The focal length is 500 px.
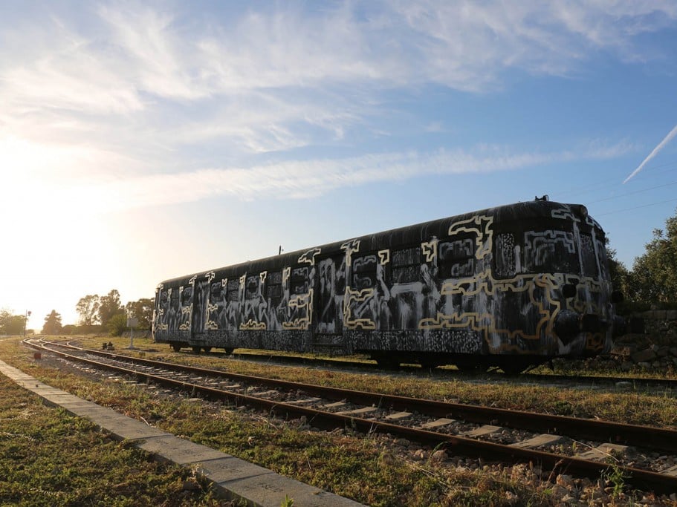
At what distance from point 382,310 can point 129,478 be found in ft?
26.4

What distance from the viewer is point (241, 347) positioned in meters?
16.7

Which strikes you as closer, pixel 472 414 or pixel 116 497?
pixel 116 497

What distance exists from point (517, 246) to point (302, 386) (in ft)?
15.6

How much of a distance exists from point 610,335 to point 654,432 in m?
5.28

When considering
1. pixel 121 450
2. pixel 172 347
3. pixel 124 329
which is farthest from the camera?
pixel 124 329

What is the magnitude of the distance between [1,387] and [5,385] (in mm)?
207

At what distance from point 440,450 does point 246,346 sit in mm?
12294

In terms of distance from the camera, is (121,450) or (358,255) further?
(358,255)

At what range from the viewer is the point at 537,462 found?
4.57 m

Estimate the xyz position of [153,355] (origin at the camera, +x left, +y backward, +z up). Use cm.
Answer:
(704, -1925, -388)

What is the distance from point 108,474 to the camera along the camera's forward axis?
13.6ft

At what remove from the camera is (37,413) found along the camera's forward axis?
6.62 m

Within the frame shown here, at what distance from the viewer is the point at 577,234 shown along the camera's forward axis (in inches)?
378

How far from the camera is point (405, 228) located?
11.6 m

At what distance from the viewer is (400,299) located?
1123 centimetres

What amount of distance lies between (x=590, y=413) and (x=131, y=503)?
556 centimetres

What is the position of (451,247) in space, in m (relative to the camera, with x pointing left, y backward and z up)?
(-2.35, -10.42, 0.12)

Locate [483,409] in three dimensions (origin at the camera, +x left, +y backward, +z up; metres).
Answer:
(-1.84, -6.35, -1.98)

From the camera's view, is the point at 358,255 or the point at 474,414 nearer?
the point at 474,414

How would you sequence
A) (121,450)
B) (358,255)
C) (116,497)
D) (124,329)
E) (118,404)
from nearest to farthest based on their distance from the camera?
(116,497)
(121,450)
(118,404)
(358,255)
(124,329)

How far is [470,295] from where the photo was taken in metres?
9.87

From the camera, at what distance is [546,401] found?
7.15 metres
